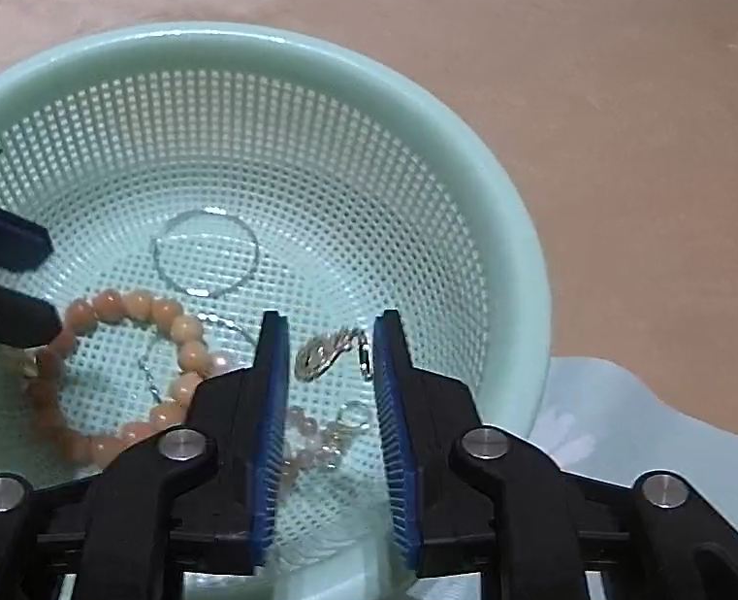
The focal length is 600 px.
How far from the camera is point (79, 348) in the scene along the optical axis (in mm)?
208

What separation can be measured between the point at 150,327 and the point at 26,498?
15.6 cm

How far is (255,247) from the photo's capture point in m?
0.247

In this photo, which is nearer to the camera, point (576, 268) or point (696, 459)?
point (696, 459)

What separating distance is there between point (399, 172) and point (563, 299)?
97 millimetres

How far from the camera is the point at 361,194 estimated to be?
23.4 cm

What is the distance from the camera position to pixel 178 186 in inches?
9.74

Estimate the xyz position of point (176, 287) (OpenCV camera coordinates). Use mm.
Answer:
(-76, -3, 229)

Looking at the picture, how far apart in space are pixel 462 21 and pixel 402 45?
6.4cm

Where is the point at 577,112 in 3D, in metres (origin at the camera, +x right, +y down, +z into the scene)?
(0.130, -0.110, 0.337)

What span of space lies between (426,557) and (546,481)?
0.019 metres

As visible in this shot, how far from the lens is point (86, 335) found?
211mm

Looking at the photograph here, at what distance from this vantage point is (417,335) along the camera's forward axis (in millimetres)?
221

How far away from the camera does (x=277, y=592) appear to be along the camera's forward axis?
0.114 m

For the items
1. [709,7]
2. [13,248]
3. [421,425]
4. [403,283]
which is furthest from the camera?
[709,7]

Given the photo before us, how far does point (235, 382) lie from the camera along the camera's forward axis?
100 millimetres

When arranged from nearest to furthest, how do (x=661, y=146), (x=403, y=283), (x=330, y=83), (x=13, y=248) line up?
(x=13, y=248) → (x=330, y=83) → (x=403, y=283) → (x=661, y=146)

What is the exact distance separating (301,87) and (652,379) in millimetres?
190

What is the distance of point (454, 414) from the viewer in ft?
0.313

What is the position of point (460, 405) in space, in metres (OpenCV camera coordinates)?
(0.015, 0.018, 0.098)

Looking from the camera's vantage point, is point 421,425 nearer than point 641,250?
Yes

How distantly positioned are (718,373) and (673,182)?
126mm

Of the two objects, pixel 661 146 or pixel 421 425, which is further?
pixel 661 146
